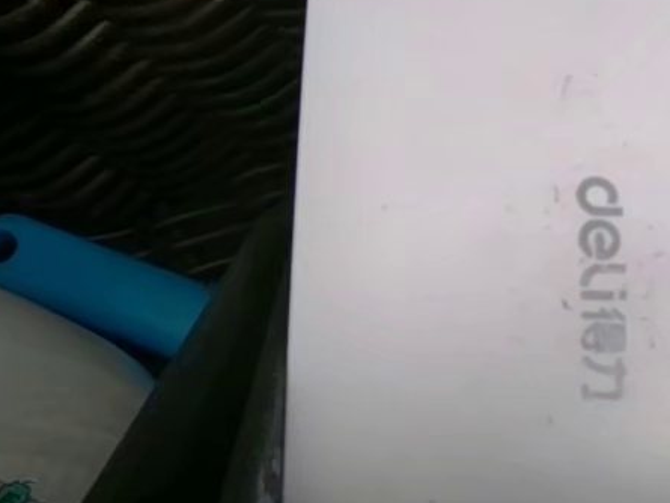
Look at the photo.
Distance of the spoon at (88, 285) from the lens?
1: 8.8 centimeters
2: 18.5 centimeters
2
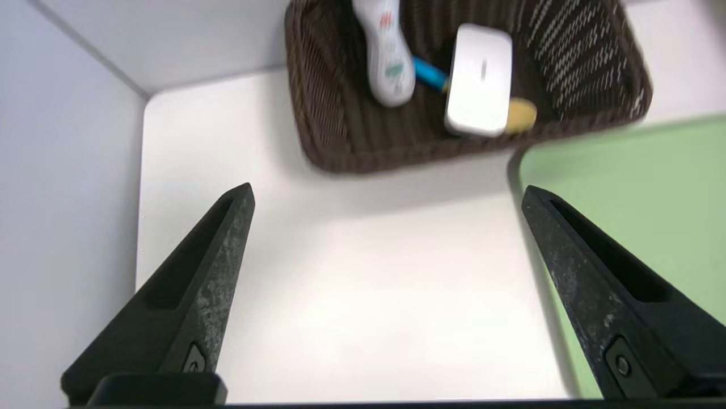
Distance of the spot at pixel (177, 266) from the lens?
1: 4.7 centimeters
2: 8.4 centimeters
2
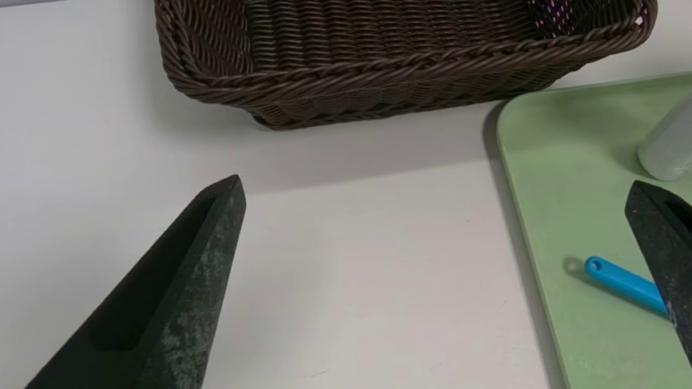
Distance of the dark basket at (395, 70) from the lens?
1: 29.1 centimeters
2: 57.5 centimeters
3: 40.9 centimeters
4: 80.9 centimeters
1
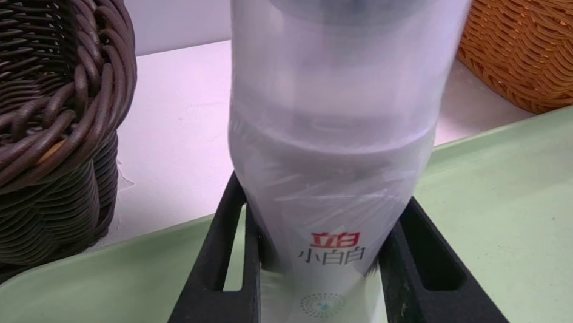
Distance of the spot at pixel (208, 263) from the lens?
1: 85.1 centimeters
2: 21.4 centimeters
3: 42.7 centimeters
4: 10.7 centimeters
4
